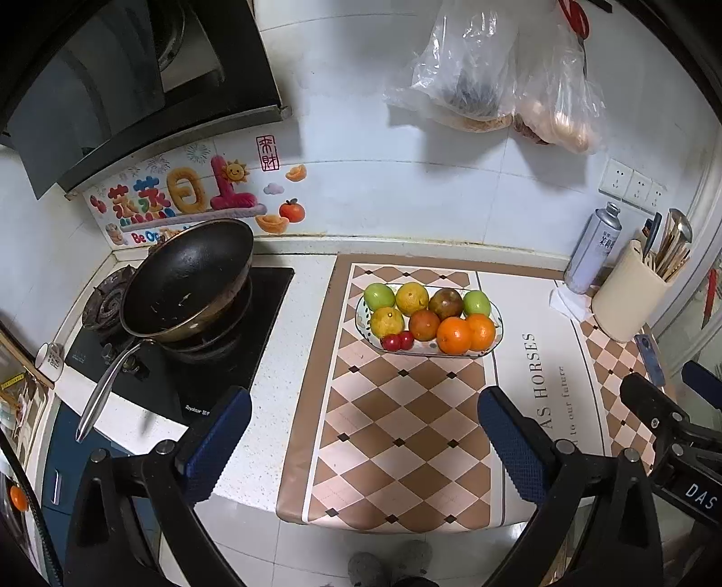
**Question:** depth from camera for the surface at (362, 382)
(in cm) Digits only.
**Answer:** 45.0

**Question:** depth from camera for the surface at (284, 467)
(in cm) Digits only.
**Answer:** 35.6

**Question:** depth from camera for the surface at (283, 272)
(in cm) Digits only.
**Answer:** 63.1

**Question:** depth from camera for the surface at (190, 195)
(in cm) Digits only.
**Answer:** 56.9

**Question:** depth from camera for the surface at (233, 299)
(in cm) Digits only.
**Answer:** 42.9

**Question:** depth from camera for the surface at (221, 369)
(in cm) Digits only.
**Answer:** 46.4

